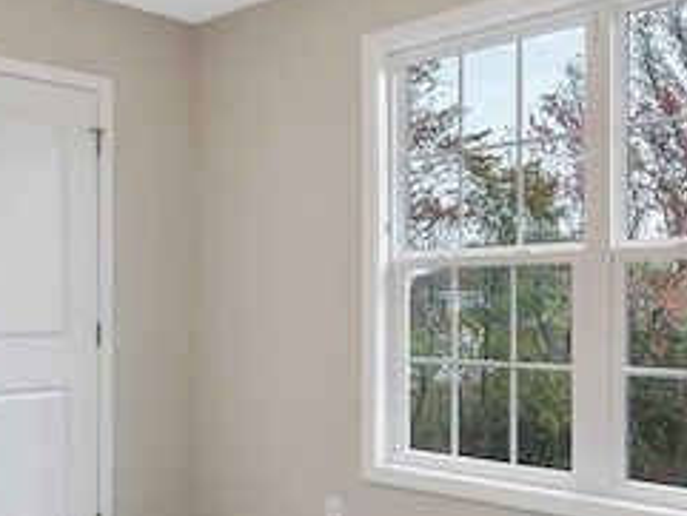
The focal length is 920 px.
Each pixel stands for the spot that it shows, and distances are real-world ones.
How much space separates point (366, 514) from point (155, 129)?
1.86m

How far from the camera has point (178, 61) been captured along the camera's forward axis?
13.5 ft

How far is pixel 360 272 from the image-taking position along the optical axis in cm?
352

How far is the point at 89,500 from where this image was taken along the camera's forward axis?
12.0 feet

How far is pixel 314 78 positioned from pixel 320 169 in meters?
0.36

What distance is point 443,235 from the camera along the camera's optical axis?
3.42 m

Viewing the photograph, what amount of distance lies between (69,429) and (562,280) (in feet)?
6.49

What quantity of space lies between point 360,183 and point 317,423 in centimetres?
95

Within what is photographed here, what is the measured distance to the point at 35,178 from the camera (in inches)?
138

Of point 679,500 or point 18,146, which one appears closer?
point 679,500

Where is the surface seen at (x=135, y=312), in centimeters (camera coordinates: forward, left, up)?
(388, 90, -24)

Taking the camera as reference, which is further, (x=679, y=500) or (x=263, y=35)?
(x=263, y=35)

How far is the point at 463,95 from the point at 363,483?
1468 mm

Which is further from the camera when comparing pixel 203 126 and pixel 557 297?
pixel 203 126

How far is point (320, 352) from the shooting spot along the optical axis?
3.63 m

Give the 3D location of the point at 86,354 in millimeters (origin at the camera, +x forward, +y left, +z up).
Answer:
(3676, 1061, -400)

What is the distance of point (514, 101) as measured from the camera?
10.7 feet

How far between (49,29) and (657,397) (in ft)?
8.48

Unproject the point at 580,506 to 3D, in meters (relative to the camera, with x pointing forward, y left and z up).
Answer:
(2.89, -0.71, -0.77)

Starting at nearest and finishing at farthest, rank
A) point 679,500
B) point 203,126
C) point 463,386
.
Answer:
1. point 679,500
2. point 463,386
3. point 203,126

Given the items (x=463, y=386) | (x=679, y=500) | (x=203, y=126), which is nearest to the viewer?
(x=679, y=500)

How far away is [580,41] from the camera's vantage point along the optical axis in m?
3.11

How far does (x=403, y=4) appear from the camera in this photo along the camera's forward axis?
345 cm
